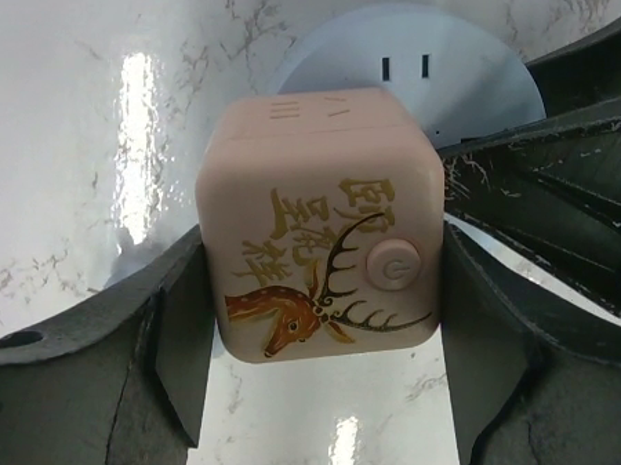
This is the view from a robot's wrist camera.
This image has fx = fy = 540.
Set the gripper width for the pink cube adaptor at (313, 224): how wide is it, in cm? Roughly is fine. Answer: 5 cm.
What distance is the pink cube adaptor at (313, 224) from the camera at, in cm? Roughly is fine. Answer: 12 cm.
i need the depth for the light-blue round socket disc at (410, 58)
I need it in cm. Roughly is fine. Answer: 17 cm.
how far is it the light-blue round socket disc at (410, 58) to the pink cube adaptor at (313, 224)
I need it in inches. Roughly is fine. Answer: 3 in.
